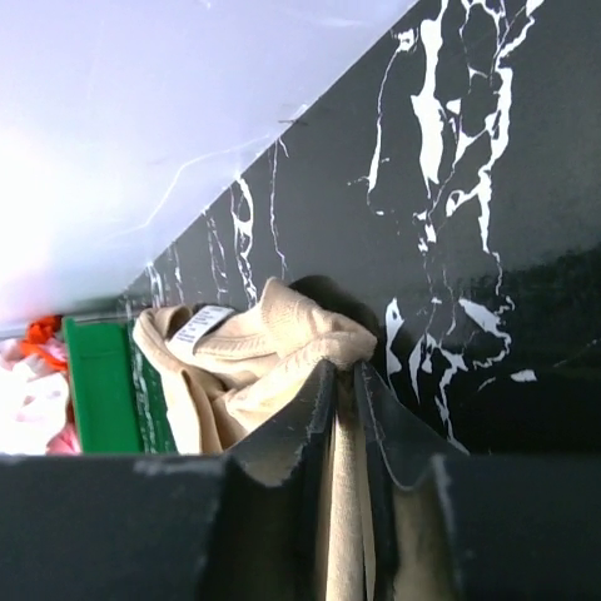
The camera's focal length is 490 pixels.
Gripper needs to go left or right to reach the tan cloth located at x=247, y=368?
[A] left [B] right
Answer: [A]
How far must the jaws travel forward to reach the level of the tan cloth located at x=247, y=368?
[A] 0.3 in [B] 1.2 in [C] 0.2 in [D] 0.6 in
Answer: [B]
